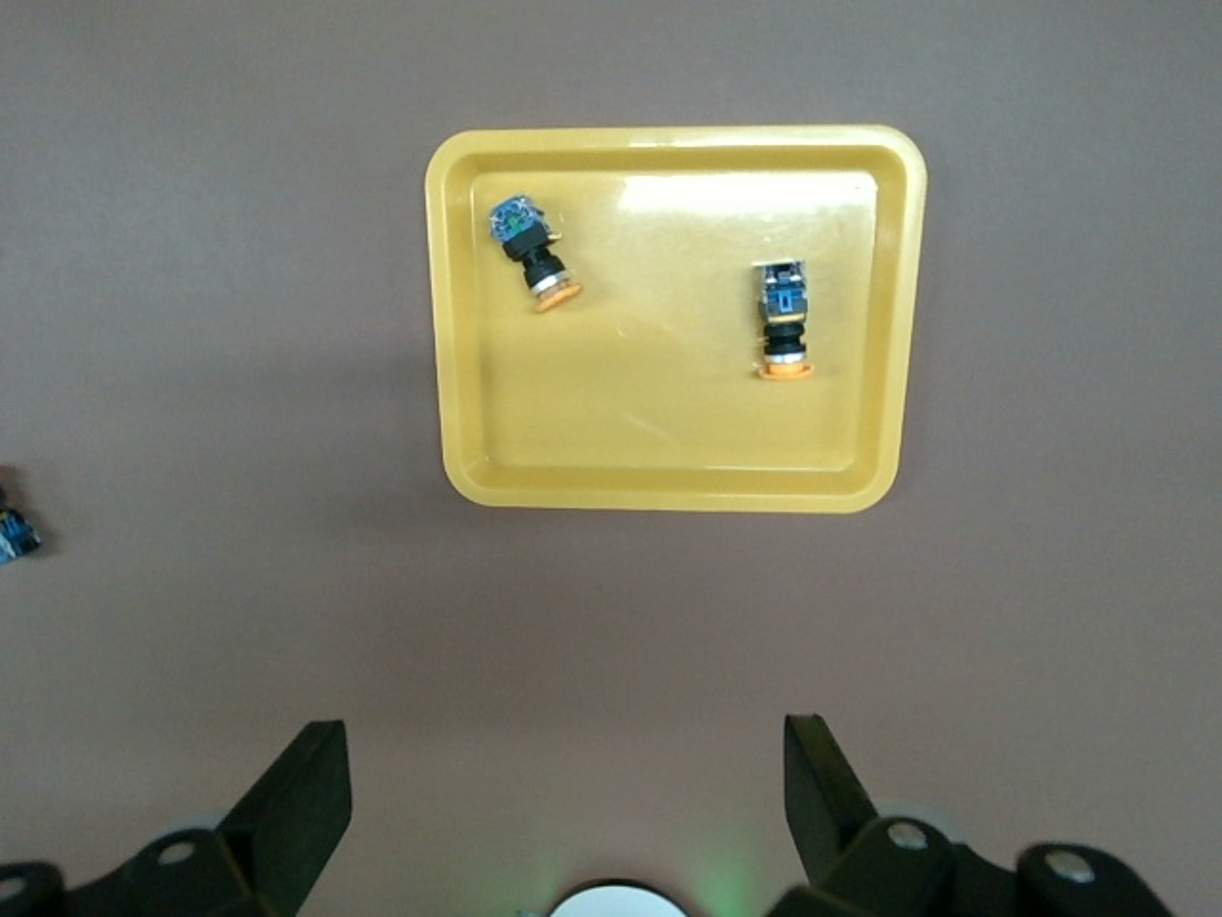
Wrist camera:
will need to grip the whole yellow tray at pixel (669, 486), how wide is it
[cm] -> 33
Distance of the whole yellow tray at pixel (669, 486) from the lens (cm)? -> 55
